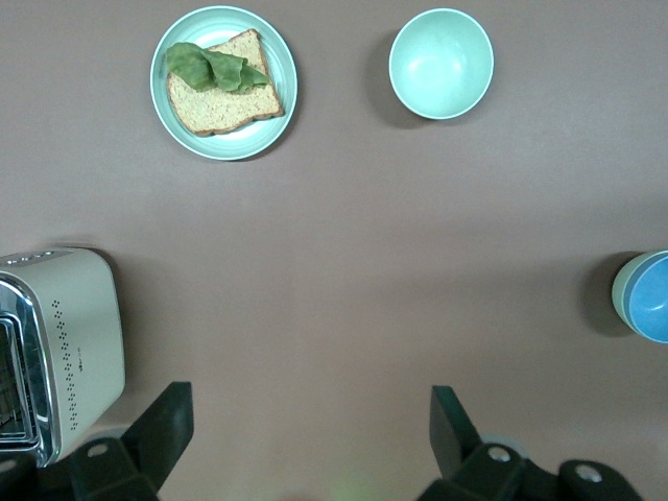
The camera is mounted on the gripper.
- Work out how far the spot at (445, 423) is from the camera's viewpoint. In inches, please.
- 5.0 inches
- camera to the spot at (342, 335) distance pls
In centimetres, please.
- 63.3 centimetres
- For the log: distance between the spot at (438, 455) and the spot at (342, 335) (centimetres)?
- 49.9 centimetres
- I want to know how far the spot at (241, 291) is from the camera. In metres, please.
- 0.619 metres
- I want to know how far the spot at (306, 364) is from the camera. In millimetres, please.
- 641 millimetres
